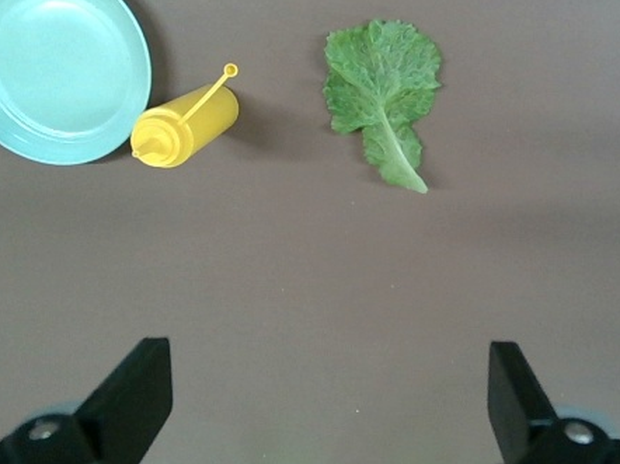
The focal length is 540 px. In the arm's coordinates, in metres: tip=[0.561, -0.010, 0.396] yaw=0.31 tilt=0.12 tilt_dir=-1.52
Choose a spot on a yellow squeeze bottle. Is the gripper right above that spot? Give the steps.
Yellow squeeze bottle: pixel (176, 129)
Going straight down, the gripper lands at: (367, 127)
Gap right in the picture ≈ -0.139 m
Gap up in the picture ≈ 0.022 m
Picture right, in the arm's axes = (cos(yaw), sin(yaw)) = (cos(0.31), sin(0.31)) = (0.952, 0.305)
Picture up, in the arm's axes = (-sin(yaw), cos(yaw)) = (-0.305, 0.952)
Move = gap right × picture right + gap up × picture up = -0.139 × (0.952, 0.305) + 0.022 × (-0.305, 0.952) = (-0.139, -0.021) m
New position = tip + move = (0.561, -0.010) + (-0.139, -0.021) = (0.422, -0.031) m
Length of the move = √((-0.139)² + (-0.021)²) = 0.141 m
Lined up (within 0.02 m)? 0.141 ≥ 0.02, so no
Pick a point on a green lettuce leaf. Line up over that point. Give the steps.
Green lettuce leaf: pixel (382, 84)
Going straight down, the gripper lands at: (367, 127)
Gap right in the picture ≈ 0.014 m
Gap up in the picture ≈ 0.041 m
Picture right, in the arm's axes = (cos(yaw), sin(yaw)) = (cos(0.31), sin(0.31)) = (0.952, 0.305)
Picture up, in the arm's axes = (-sin(yaw), cos(yaw)) = (-0.305, 0.952)
Move = gap right × picture right + gap up × picture up = 0.014 × (0.952, 0.305) + 0.041 × (-0.305, 0.952) = (0.001, 0.043) m
New position = tip + move = (0.561, -0.010) + (0.001, 0.043) = (0.562, 0.033) m
Length of the move = √(0.001² + 0.043²) = 0.043 m
Lined up already (within 0.02 m)? 0.043 ≥ 0.02, so no
